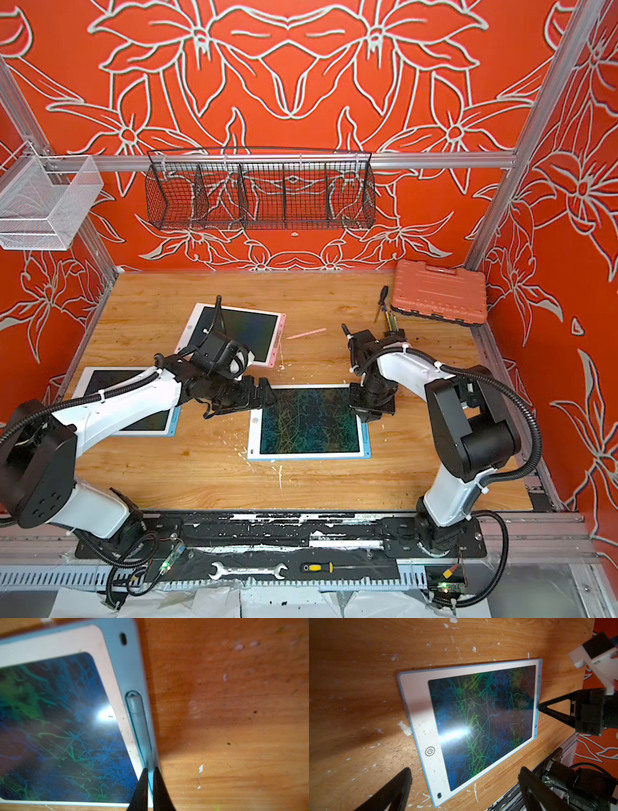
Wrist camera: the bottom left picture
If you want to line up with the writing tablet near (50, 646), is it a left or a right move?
Left, judging by the image.
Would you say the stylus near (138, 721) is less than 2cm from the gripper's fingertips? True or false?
false
